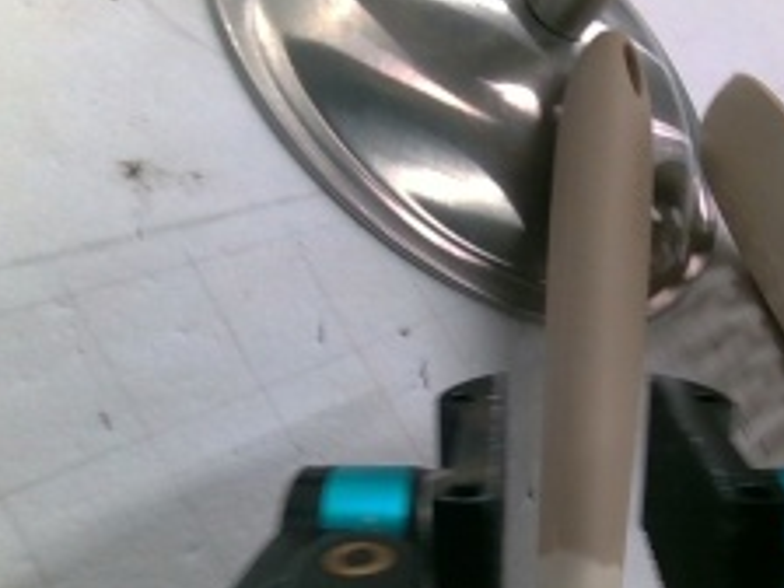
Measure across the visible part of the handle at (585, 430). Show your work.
Real span ~ 1.4 cm
Edges: (544, 429), (635, 432)
Span in the image = sqrt((635 - 544)**2 + (432 - 429)**2) = 91 px
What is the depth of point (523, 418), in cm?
15.0
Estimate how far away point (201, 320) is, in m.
0.120
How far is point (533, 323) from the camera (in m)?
0.163
